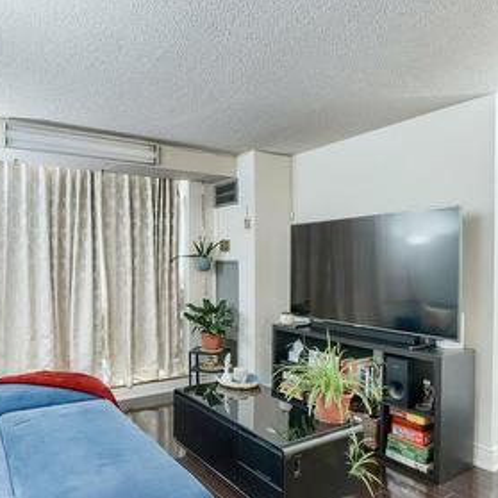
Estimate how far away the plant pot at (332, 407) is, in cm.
220.3
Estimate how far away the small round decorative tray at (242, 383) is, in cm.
277.3
